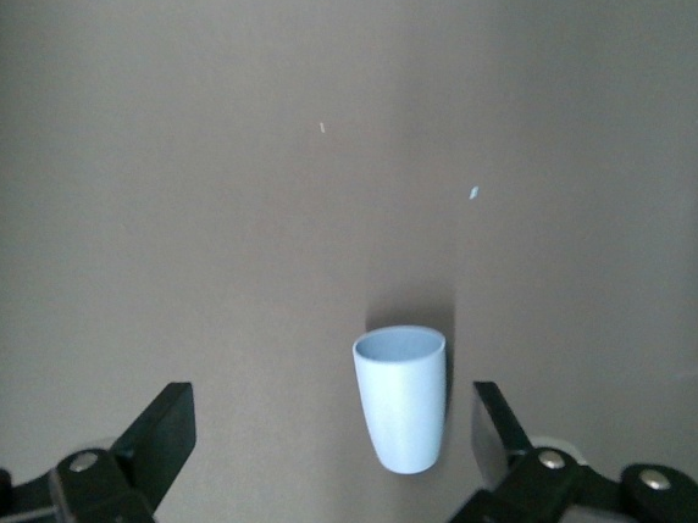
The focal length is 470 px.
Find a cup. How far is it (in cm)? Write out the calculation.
Location: (399, 407)
Edges: (399, 325), (402, 473)
Span in the image = √((402 − 399)² + (473 − 325)²) = 148 px
True span ≈ 12.9 cm
Depth = focal length × true span / span in the image = 470 × 12.9 / 148 = 41.0 cm
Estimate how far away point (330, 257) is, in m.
0.437
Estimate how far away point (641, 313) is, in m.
0.439
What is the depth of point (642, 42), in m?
0.430
